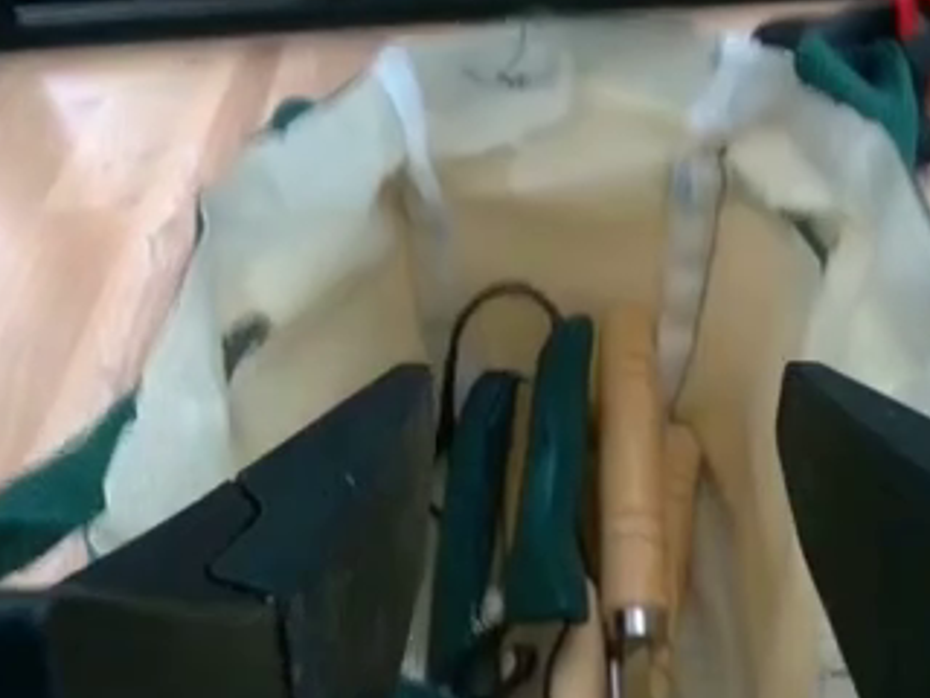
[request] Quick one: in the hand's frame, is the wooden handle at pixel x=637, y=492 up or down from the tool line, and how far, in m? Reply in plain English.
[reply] The gripper's vertical error to the wooden handle at pixel x=637, y=492, expressed in its own frame, is 0.092 m down.
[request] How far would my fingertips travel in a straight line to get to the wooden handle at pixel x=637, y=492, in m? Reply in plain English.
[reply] The Euclidean distance from the gripper fingertips to the wooden handle at pixel x=637, y=492 is 0.146 m.
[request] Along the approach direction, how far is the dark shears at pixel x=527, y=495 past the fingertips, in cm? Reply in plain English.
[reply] Projected onto the approach axis, the distance from the fingertips to the dark shears at pixel x=527, y=495 comes to 10.2 cm.
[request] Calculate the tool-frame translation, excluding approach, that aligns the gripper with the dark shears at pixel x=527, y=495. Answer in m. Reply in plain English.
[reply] To center the dark shears at pixel x=527, y=495 on the tool axis, the gripper moves 0.007 m left and 0.087 m down.
